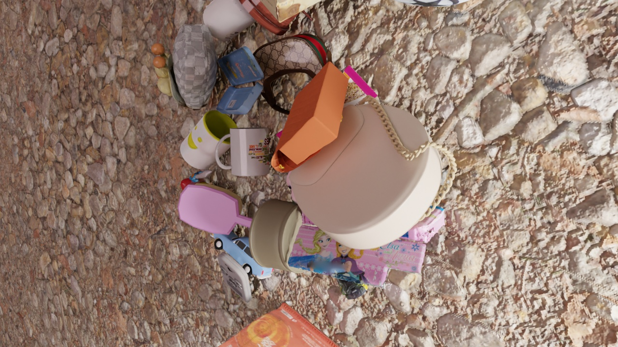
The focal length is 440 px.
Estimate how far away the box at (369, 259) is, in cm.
69.9
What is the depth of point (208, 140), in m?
0.886
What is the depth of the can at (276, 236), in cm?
80.0
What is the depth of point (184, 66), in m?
0.815
